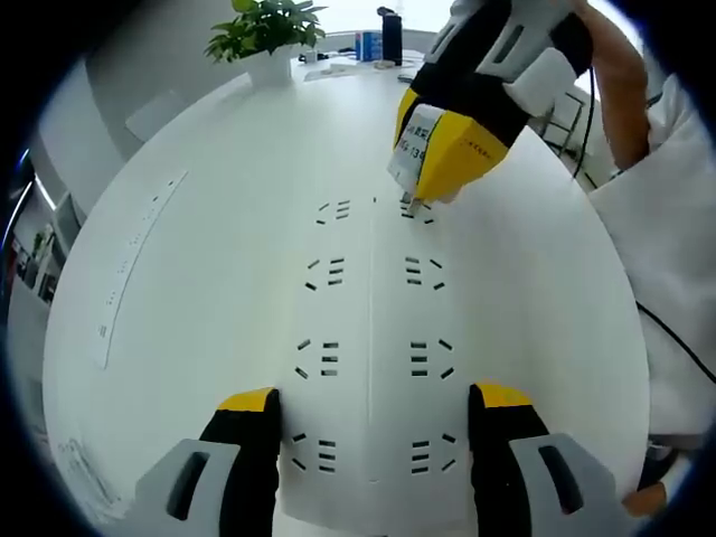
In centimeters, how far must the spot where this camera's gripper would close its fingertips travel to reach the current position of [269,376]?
5.8

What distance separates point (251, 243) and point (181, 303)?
0.081 m

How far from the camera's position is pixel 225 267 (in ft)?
0.543

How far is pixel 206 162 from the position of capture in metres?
0.262

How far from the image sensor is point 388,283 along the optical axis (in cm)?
11.8

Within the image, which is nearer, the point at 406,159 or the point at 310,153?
the point at 406,159

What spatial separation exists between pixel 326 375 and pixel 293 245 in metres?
0.106

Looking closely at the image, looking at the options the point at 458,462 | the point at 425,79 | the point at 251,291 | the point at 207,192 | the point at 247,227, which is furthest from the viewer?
the point at 207,192

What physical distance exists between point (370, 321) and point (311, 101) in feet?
1.436

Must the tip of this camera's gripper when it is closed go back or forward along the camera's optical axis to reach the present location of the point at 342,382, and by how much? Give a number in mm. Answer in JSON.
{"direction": "back", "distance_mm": 27}

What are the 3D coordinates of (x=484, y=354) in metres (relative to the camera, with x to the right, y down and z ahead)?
(0.072, 0.048, 0.127)

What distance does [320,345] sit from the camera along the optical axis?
0.352 feet

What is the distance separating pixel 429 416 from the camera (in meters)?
0.090

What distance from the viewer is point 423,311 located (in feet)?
0.373

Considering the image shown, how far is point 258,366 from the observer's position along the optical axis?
128mm

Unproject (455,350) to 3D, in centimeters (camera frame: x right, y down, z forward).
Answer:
(4.4, 3.7, 10.8)

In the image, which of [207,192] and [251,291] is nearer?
[251,291]

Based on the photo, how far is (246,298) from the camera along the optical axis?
15.2 centimetres

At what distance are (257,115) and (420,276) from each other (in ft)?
1.443

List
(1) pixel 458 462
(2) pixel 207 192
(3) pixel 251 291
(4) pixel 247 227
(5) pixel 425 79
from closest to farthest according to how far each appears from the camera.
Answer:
(1) pixel 458 462
(5) pixel 425 79
(3) pixel 251 291
(4) pixel 247 227
(2) pixel 207 192

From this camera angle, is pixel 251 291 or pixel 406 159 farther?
pixel 251 291

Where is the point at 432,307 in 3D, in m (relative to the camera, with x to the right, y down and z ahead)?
(0.033, 0.016, 0.116)

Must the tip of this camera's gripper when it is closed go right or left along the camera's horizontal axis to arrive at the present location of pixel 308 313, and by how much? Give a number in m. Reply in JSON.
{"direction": "left", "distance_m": 0.027}

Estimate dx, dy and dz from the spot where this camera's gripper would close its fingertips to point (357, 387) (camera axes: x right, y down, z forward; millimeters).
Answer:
(-2, -2, -29)

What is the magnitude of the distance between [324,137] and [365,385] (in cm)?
28.2

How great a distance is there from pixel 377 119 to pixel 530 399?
359 mm

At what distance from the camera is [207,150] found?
285 mm
